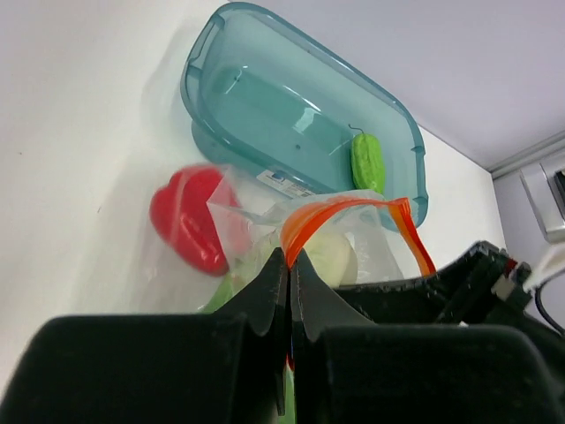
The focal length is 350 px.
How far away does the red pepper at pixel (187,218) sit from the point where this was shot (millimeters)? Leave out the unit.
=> 329
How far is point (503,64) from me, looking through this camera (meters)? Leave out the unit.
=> 0.626
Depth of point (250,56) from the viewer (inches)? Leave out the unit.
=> 20.1
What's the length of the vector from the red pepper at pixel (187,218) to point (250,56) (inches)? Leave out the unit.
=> 11.9
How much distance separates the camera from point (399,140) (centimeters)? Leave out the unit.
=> 56.9
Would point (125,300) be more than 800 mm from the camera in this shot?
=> No.
